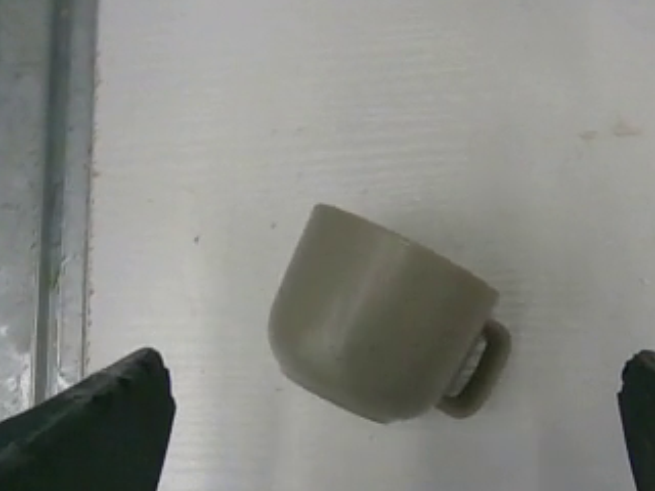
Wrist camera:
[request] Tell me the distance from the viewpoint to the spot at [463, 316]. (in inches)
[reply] 9.3
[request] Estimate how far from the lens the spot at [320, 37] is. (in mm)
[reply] 313
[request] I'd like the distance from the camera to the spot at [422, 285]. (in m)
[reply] 0.229
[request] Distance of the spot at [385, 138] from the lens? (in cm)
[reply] 30.2
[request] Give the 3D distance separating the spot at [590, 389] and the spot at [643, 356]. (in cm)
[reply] 14.5
